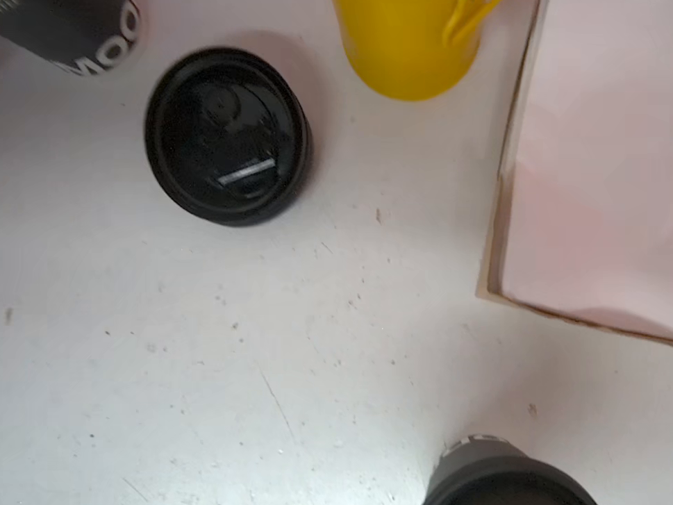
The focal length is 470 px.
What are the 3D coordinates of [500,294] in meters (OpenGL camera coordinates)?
(0.088, -0.021, -0.236)

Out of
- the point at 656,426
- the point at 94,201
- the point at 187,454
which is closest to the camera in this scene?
the point at 656,426

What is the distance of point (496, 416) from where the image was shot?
0.912ft

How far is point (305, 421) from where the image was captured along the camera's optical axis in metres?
0.302

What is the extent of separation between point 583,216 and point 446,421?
14.5 cm

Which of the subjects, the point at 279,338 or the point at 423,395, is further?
the point at 279,338

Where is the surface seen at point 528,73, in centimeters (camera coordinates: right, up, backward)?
(11.5, 10.0, -26.8)

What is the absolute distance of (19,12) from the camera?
28.1cm

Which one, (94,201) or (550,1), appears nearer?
(550,1)

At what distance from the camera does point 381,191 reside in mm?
312

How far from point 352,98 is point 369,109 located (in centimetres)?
1.3

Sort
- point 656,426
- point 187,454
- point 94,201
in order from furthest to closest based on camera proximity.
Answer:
point 94,201, point 187,454, point 656,426

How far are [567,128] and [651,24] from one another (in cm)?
7.5

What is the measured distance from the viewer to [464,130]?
306 millimetres

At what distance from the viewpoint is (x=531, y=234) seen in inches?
9.57

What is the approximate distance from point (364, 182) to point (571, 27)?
153 millimetres

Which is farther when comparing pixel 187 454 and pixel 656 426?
pixel 187 454

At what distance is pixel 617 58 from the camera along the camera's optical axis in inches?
10.03

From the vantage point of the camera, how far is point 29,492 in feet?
1.091

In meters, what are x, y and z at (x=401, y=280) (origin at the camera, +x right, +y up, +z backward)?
(0.044, -0.017, -0.302)

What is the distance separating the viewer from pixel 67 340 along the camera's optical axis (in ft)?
1.118

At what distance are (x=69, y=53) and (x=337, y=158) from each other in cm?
16.5

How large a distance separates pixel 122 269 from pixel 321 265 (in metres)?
0.131
